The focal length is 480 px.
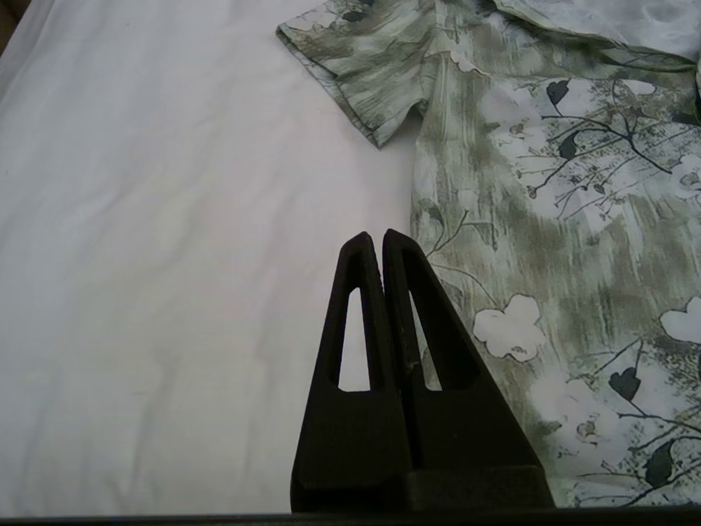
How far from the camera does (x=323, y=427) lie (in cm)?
7.8

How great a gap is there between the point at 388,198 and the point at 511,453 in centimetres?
28.4

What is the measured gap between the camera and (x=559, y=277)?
315 millimetres

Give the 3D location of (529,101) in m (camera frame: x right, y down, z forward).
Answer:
(0.134, -0.121, 0.361)

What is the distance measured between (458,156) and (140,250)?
240 mm

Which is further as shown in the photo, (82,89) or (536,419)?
(82,89)

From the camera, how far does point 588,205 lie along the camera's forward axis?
33.8 cm

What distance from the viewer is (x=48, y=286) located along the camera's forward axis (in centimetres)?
32.4

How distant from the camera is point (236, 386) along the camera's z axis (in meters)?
0.290

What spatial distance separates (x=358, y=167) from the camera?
0.362m

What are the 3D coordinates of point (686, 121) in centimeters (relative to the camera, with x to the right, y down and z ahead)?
(25.3, -10.6, 36.4)

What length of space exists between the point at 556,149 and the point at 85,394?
0.368m

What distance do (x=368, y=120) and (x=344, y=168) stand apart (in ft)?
0.158

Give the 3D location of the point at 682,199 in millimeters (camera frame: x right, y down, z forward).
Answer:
(236, -45, 344)

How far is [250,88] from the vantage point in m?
0.409

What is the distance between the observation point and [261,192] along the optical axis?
356 millimetres

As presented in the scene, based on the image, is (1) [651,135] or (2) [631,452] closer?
(2) [631,452]

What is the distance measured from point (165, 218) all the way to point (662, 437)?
34.6 cm

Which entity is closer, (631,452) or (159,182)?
(631,452)

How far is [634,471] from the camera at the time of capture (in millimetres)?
259

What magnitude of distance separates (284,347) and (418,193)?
0.140m
